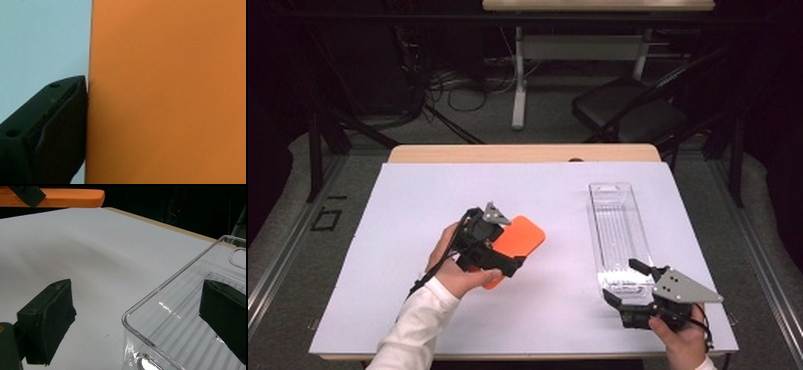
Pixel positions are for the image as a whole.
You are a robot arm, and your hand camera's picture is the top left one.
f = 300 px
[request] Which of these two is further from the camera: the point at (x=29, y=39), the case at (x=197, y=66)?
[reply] point at (x=29, y=39)
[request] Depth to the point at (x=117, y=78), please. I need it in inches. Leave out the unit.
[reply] 4
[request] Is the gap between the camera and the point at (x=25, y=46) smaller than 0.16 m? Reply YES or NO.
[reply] NO
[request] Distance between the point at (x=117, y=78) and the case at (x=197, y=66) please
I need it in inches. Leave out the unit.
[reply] 1
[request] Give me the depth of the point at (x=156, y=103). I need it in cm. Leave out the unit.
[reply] 9
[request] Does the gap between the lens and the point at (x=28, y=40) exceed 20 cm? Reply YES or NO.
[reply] YES
